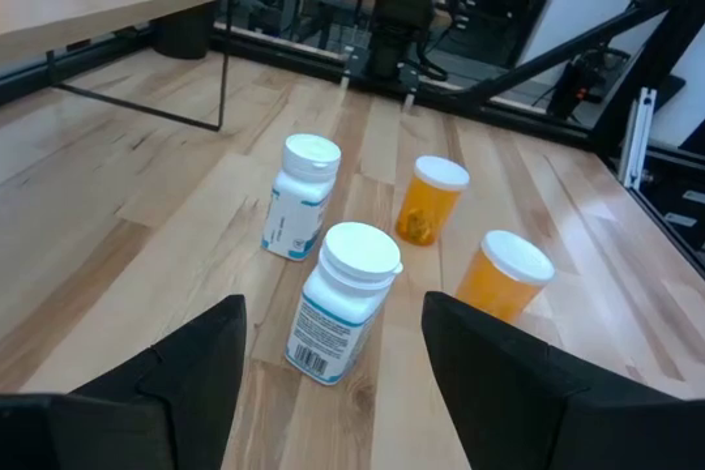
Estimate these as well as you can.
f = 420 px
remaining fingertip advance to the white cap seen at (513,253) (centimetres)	14.4
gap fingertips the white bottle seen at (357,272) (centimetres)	9.1
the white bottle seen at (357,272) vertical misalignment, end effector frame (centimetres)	down 2.7
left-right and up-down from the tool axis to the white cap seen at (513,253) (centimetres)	right 12.4 and down 4.2
